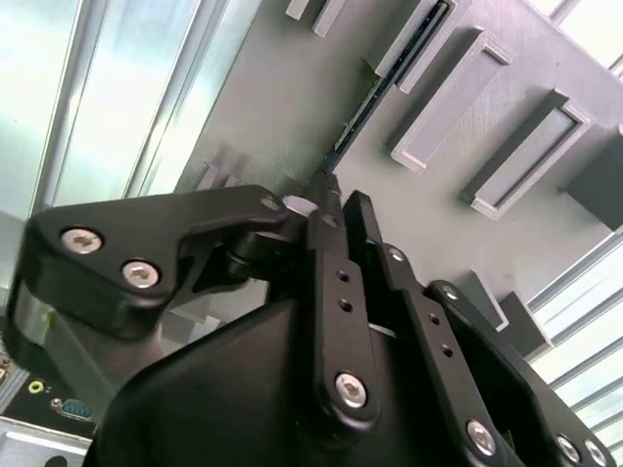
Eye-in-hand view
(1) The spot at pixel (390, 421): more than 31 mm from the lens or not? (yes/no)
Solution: yes
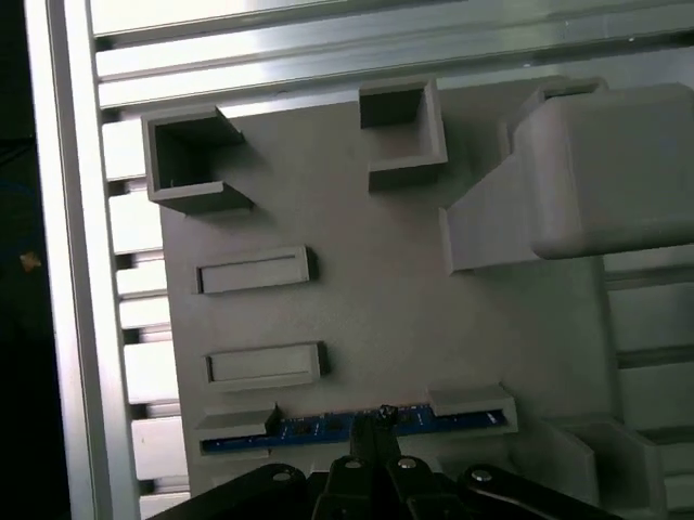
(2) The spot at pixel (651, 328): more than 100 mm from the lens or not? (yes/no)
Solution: yes
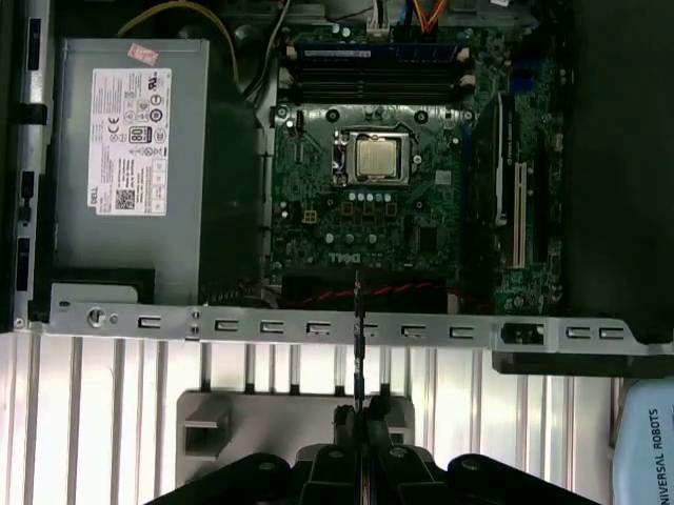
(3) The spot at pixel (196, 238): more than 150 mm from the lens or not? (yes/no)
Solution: yes
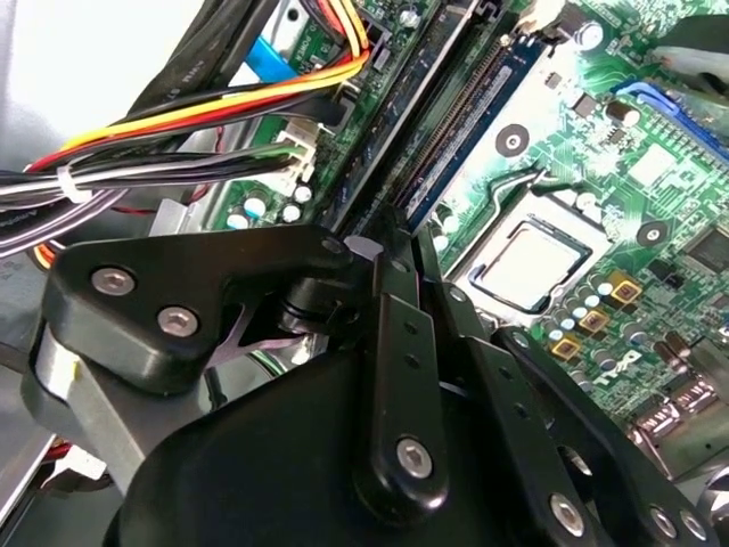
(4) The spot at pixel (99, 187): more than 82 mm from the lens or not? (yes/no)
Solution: yes
